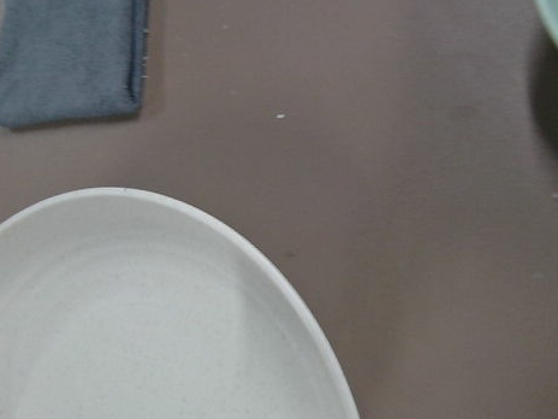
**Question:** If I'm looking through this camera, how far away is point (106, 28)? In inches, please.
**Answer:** 14.1

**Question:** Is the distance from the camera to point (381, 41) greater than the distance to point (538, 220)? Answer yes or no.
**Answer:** yes

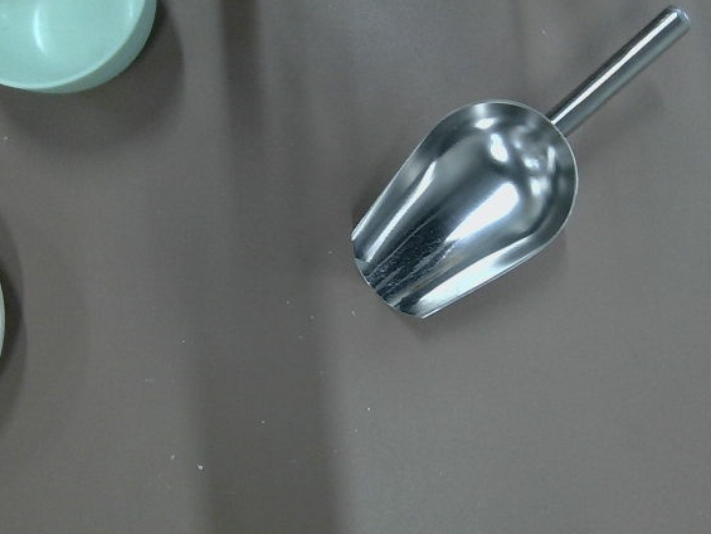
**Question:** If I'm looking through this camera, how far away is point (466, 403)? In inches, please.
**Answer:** 14.8

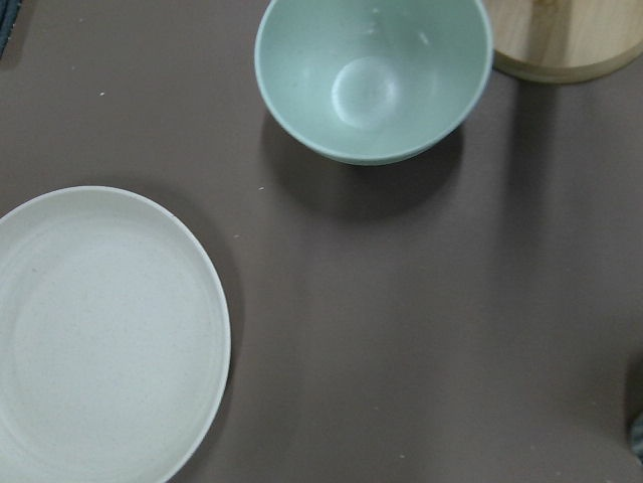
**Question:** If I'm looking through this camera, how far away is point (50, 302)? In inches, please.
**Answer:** 12.5

